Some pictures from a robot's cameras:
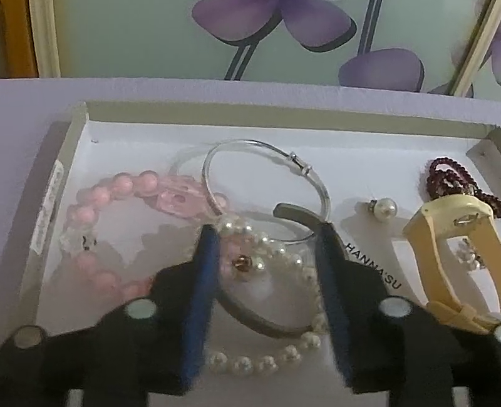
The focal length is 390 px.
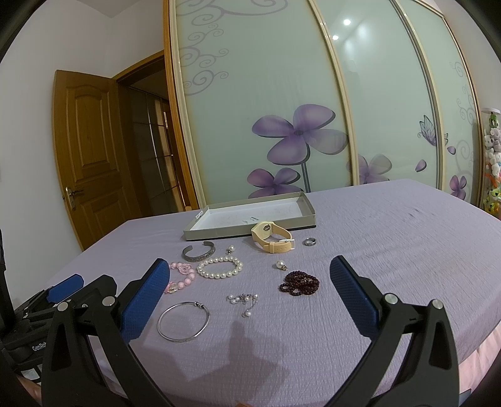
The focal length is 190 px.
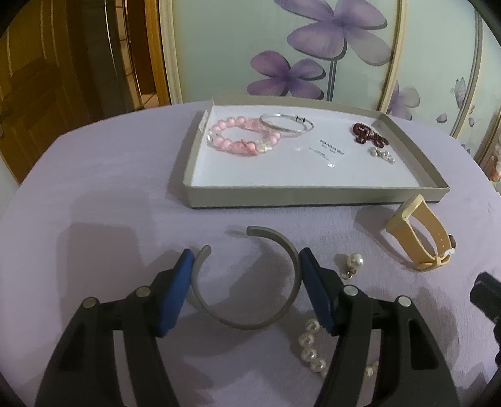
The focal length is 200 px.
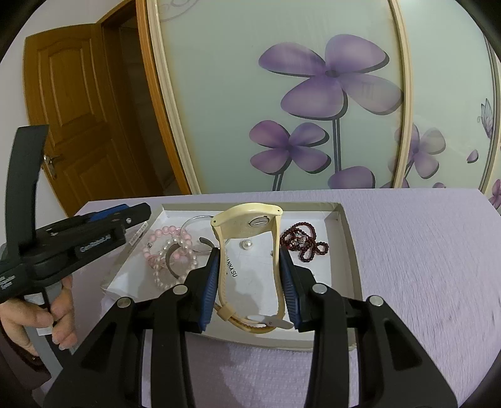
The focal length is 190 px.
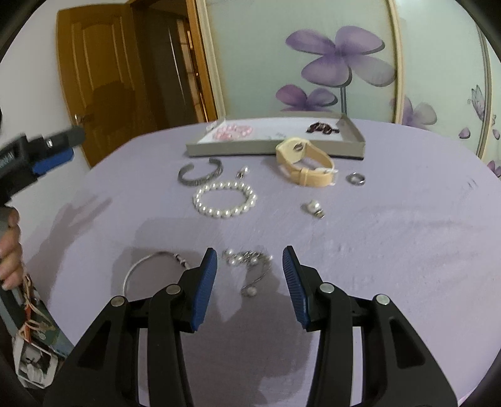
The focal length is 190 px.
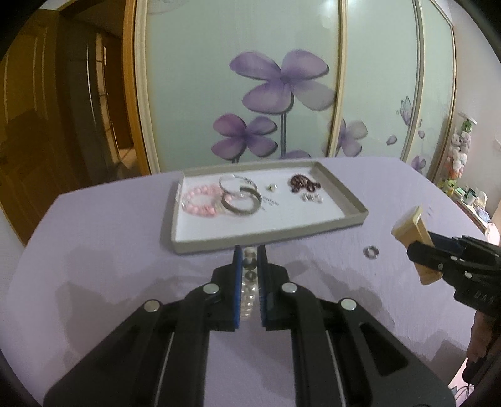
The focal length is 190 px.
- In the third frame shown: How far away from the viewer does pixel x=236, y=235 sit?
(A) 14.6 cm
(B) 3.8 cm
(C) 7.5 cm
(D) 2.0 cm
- A
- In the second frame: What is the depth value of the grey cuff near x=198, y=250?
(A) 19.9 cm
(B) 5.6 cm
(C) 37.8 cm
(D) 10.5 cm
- C
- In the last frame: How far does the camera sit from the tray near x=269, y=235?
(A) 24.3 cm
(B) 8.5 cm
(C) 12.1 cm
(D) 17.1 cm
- A
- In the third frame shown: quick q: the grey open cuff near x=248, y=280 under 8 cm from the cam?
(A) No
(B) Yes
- A
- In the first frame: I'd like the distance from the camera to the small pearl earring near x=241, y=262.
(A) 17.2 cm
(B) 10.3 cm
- A
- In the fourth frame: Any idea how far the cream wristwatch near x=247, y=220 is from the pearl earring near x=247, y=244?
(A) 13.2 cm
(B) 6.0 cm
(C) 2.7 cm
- A
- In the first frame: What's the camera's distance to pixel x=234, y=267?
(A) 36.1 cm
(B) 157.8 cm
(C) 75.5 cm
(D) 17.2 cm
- D
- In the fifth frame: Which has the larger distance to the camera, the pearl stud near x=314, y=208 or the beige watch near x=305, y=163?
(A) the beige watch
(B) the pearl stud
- A
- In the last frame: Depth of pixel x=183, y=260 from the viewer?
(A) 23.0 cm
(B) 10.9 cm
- A
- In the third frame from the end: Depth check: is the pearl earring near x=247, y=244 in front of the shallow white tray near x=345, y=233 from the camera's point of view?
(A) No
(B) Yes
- A
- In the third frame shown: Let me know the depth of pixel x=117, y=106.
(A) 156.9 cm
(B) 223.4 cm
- A
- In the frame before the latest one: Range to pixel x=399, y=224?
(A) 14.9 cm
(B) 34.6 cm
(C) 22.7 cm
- A
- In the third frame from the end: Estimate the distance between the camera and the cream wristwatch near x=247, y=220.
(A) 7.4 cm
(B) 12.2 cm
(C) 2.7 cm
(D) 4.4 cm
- B
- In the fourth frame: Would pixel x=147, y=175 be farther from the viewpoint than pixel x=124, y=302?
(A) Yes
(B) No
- A
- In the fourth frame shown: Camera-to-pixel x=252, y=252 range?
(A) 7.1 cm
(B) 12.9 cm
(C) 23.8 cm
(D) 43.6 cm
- C
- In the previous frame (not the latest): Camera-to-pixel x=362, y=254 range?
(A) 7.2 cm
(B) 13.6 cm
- B
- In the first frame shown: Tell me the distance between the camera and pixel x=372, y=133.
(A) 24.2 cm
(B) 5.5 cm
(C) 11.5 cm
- A
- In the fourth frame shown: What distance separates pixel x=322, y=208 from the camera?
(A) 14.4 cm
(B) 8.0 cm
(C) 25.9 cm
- C
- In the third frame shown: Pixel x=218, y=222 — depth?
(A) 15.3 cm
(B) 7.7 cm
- A
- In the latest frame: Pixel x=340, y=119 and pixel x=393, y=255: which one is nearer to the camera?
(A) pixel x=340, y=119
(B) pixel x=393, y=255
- B
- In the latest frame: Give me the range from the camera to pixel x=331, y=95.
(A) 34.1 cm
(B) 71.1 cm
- B
